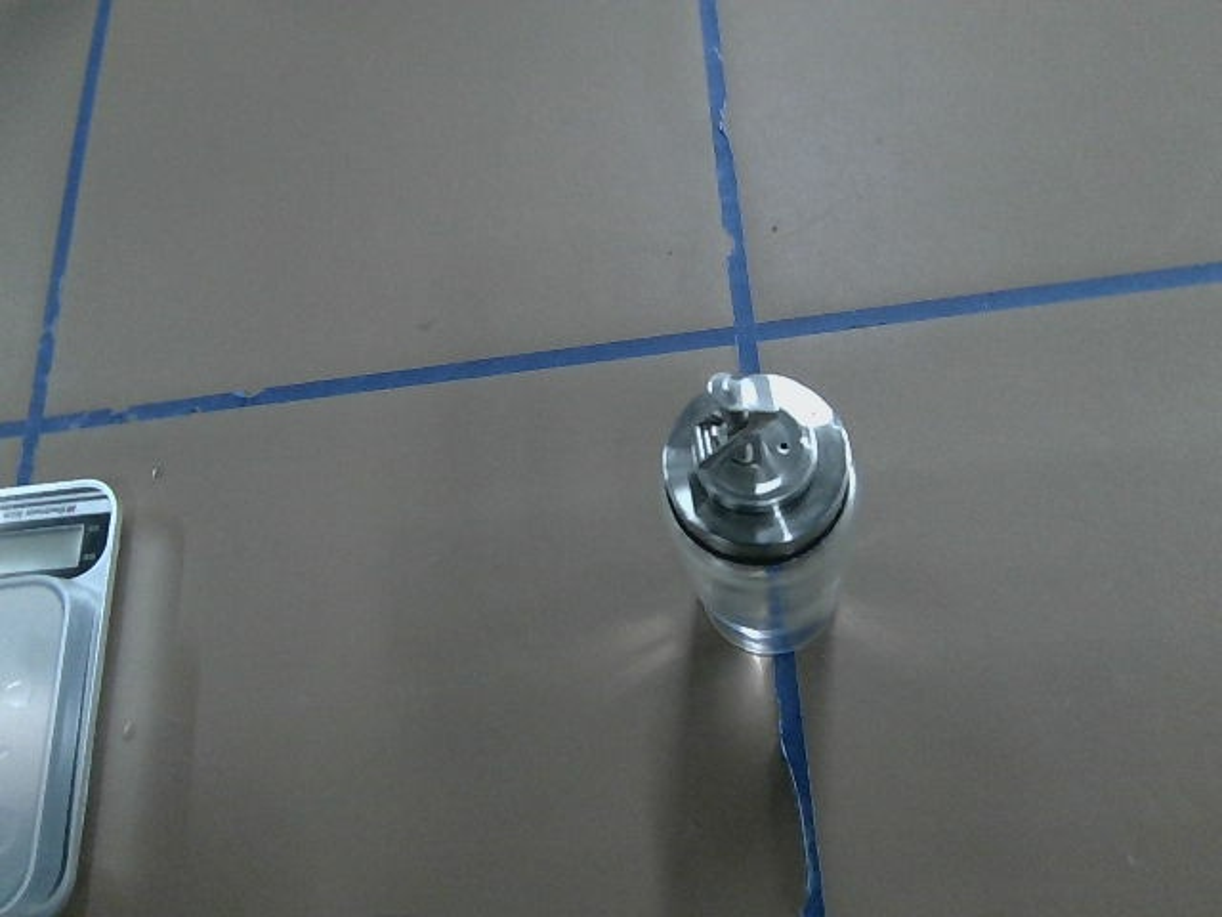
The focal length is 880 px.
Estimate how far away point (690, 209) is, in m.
0.467
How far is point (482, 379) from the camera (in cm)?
45.3
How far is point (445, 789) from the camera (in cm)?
38.8
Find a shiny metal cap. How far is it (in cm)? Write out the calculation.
Pixel: (757, 459)
Opposite edges: (715, 553), (800, 384)
Apparent size = sqrt((800 - 715)^2 + (553 - 384)^2) = 189 px
Actual size: about 5.3 cm
Distance from the camera = focal length * actual size / apparent size = 880 * 5.3 / 189 = 24.7 cm
